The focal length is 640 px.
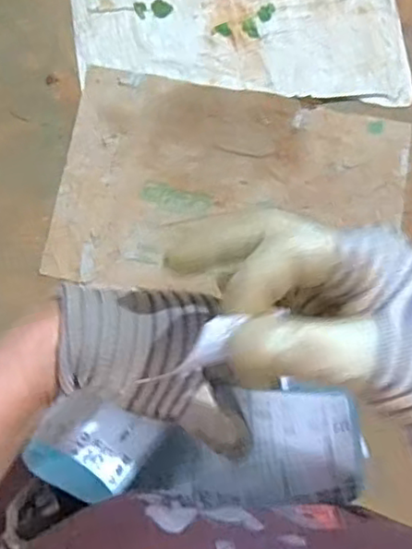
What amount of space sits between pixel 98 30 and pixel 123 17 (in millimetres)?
66

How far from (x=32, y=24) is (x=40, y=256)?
540mm

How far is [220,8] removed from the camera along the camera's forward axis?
1.431m

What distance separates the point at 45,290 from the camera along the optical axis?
1290 mm

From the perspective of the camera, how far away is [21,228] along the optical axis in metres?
1.322

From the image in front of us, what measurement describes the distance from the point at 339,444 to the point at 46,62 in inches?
49.10

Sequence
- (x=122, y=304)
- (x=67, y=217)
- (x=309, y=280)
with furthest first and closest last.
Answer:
(x=67, y=217), (x=122, y=304), (x=309, y=280)

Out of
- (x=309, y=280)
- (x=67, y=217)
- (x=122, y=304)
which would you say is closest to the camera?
(x=309, y=280)

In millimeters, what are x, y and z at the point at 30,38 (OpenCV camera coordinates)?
(-398, -539, 1367)

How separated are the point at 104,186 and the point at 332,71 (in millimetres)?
565

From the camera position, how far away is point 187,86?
1.398m

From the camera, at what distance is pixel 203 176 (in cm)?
138.6

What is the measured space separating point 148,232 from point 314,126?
436mm

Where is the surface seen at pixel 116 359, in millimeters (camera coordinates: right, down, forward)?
(-44, 40, 309)

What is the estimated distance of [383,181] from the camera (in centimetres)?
143.6

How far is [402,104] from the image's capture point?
144.7cm

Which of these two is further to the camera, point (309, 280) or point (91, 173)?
point (91, 173)

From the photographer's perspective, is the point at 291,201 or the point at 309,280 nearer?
the point at 309,280

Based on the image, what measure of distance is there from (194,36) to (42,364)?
126.1cm

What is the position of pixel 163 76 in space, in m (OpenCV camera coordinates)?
(-0.095, -0.448, 1.403)

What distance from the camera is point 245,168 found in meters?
1.406

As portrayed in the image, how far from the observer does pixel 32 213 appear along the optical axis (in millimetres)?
1328
